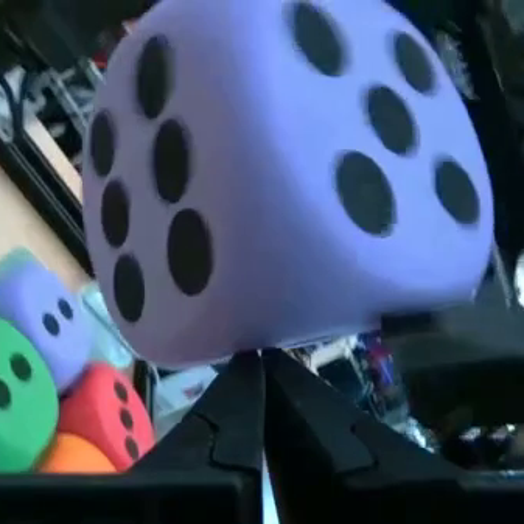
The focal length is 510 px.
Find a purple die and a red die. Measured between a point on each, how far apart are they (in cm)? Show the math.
Purple die: pixel (288, 209), depth ≈ 9.4 cm
Red die: pixel (101, 412), depth ≈ 32.9 cm
Difference across the image ≈ 12.9 cm
Depth difference = 32.9 − 9.4 = 23.5 cm
Straight-line distance = √(difference across the image² + depth difference²) = √(12.9² + 23.5²) = 26.8 cm
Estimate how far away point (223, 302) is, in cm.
10.3
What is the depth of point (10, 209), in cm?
50.5
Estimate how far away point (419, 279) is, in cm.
10.4
